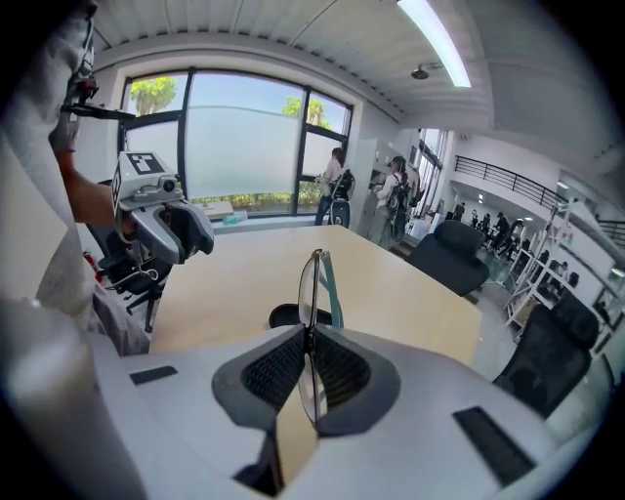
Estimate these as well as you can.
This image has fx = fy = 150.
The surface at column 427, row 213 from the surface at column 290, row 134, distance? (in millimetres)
5870 millimetres
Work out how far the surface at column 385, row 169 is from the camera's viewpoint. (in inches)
83.9 inches
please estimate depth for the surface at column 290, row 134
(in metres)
1.845 metres
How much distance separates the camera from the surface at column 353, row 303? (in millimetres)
426 millimetres
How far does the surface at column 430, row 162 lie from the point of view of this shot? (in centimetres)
355.0 centimetres
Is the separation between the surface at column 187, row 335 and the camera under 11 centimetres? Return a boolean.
False
